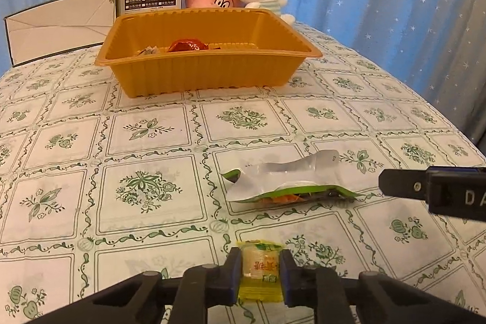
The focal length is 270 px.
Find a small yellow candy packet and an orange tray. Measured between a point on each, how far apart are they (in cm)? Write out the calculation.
Small yellow candy packet: at (259, 250), depth ≈ 14.3 cm
Orange tray: at (204, 69), depth ≈ 29.0 cm
Offset in the image plane ≈ 18.5 cm
Depth offset = 29.0 − 14.3 = 14.7 cm
Total distance = √(offset in the image plane² + depth offset²) = √(18.5² + 14.7²) = 23.6 cm
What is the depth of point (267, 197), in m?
0.188
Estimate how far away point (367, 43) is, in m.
0.812
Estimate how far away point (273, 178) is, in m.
0.196
